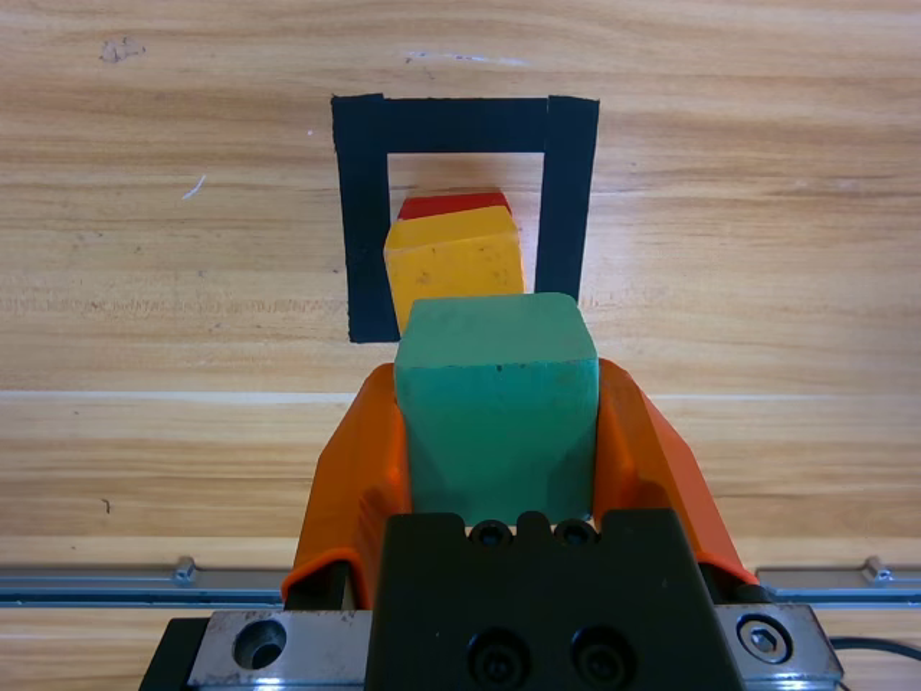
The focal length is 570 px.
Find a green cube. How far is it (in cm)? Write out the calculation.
Location: (497, 373)
Opposite edges: (402, 412), (597, 405)
Size in the image = √((597 − 402)² + (412 − 405)²) = 195 px
True size ≈ 4.1 cm
Distance from the camera = focal length × true size / size in the image = 570 × 4.1 / 195 = 12.0 cm
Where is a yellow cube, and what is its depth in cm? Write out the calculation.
Location: (465, 252)
Opposite edges: (388, 278), (520, 254)
Size in the image = √((520 − 388)² + (278 − 254)²) = 134 px
True size ≈ 3.8 cm
Distance from the camera = focal length × true size / size in the image = 570 × 3.8 / 134 = 16.2 cm
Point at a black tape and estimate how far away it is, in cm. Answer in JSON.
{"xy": [376, 125], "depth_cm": 22.0}
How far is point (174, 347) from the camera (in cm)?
26.0
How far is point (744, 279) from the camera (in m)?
0.247
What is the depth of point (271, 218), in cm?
23.5
